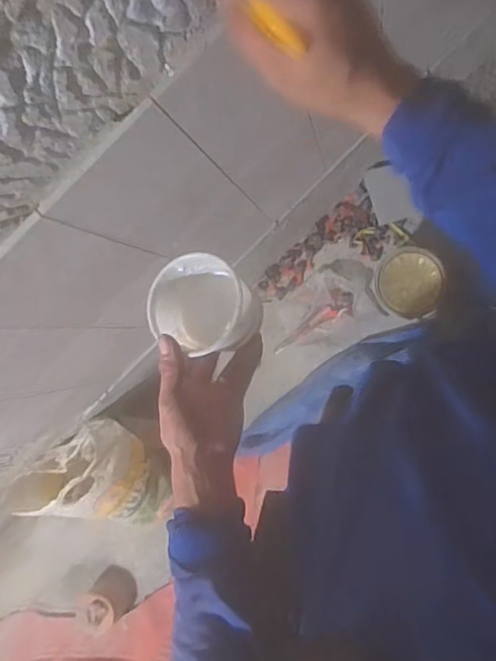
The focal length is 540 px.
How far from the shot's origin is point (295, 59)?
300mm

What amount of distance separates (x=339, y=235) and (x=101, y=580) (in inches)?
44.00

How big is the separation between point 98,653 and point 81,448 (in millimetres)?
642

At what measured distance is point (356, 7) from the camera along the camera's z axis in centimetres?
29.3

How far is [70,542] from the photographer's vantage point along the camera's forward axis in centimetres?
160.0

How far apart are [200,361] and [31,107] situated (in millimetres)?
255

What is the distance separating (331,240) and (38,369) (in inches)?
32.92

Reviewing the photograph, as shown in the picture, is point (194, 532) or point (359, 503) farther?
point (194, 532)

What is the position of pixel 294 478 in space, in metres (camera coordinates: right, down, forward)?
(0.053, 0.157, 0.587)

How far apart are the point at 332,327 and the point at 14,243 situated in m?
0.987

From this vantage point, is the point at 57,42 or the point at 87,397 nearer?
the point at 57,42

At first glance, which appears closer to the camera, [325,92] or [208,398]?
[325,92]

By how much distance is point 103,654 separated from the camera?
155.7cm

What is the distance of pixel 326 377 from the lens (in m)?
1.389

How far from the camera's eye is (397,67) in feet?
1.072

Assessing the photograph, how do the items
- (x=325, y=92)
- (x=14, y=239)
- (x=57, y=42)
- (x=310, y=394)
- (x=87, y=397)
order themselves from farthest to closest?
1. (x=310, y=394)
2. (x=87, y=397)
3. (x=14, y=239)
4. (x=57, y=42)
5. (x=325, y=92)

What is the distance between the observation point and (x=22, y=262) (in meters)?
0.569

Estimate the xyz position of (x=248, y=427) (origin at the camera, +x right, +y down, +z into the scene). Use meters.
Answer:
(0.008, 0.253, 1.459)

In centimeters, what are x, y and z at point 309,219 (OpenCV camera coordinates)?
(16.8, -29.9, 141.2)

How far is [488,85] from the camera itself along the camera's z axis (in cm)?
133.2

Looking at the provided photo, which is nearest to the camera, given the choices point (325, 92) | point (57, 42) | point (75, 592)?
point (325, 92)

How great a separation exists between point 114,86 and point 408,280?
0.882 meters

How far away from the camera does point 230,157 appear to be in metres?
0.704
